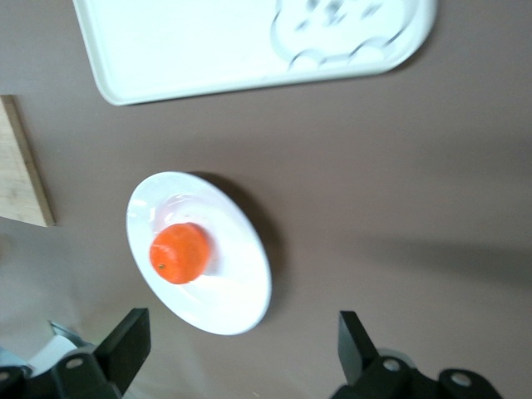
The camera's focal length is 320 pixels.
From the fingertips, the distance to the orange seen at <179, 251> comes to 22.4 centimetres.
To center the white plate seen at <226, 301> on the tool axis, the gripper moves 4.0 centimetres to the left and 9.6 centimetres down.
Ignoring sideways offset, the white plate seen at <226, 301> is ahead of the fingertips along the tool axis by 23.6 centimetres.
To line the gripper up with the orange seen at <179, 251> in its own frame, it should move 8.8 centimetres to the left and 2.2 centimetres down.
